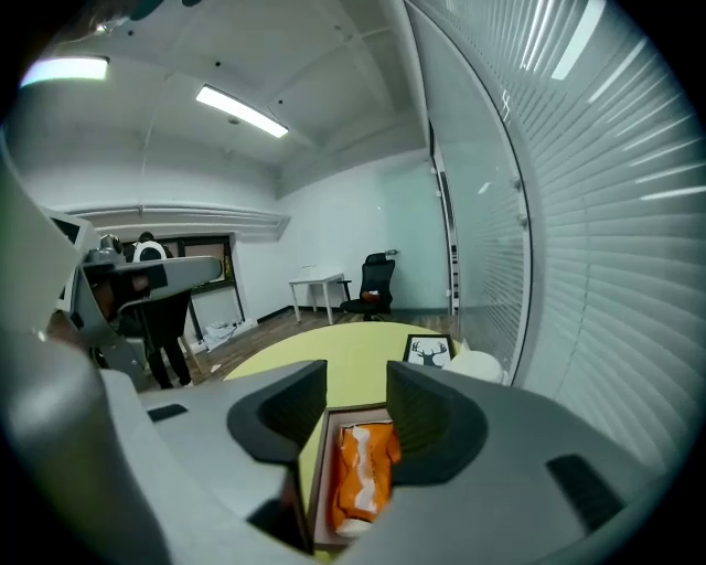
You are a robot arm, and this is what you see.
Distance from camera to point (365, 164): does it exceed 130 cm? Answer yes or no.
Yes.
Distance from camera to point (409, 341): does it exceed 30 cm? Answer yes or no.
Yes.
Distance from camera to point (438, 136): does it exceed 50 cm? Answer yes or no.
Yes.
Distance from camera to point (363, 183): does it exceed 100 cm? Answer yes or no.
Yes.
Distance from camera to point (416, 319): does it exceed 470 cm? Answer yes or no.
No.
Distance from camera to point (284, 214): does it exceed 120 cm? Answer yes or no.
Yes.
